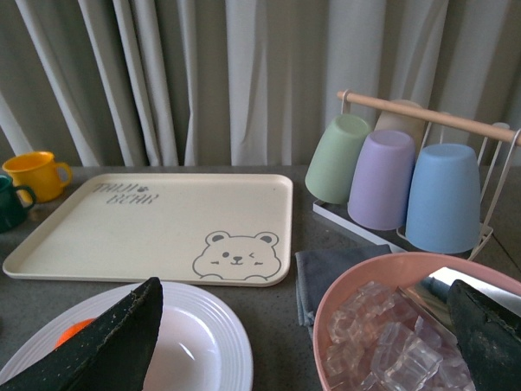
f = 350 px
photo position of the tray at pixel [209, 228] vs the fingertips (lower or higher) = higher
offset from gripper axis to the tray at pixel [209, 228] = left 11 cm / down 21 cm
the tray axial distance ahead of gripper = 36 cm
